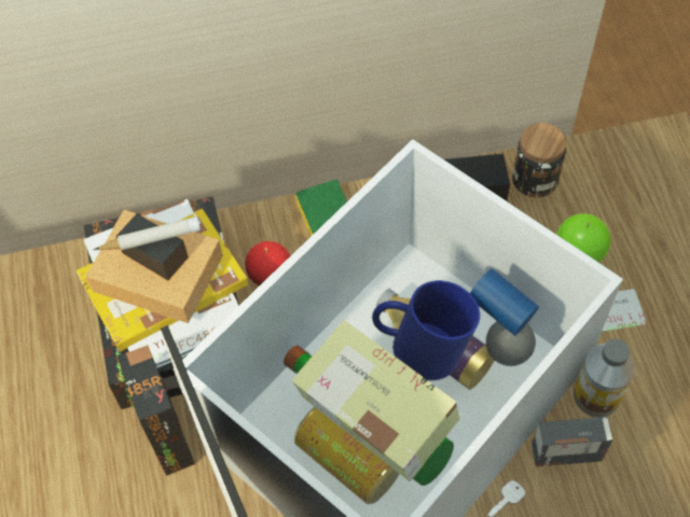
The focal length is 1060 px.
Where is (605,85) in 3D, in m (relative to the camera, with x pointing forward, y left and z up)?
(2.575, -0.633, 0.421)

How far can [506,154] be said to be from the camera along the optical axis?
1536 mm

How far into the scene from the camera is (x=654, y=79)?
2.582m

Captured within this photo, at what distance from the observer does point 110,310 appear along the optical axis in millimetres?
1297

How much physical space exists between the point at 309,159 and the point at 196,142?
0.231 metres

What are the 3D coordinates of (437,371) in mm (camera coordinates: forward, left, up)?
(1254, -109, -133)

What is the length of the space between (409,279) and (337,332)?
10.79 inches

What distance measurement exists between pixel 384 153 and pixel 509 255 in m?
0.777

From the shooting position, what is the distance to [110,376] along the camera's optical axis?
1283 mm

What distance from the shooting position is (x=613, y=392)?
4.125ft

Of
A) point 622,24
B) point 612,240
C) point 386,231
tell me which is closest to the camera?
point 386,231

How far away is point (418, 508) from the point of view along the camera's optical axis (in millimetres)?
1043

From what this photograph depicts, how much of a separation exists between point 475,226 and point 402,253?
17.5 centimetres

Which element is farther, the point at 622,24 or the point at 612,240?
the point at 622,24

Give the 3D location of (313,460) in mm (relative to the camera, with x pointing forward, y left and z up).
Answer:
(1299, 39, -247)

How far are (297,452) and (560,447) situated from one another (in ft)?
1.043

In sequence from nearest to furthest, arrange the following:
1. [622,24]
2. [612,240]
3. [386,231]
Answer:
[386,231], [612,240], [622,24]

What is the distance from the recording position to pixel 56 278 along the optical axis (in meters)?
1.446

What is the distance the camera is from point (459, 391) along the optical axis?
4.402ft

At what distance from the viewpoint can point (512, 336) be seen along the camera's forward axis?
126.5 cm

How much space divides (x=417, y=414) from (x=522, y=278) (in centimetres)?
27.2
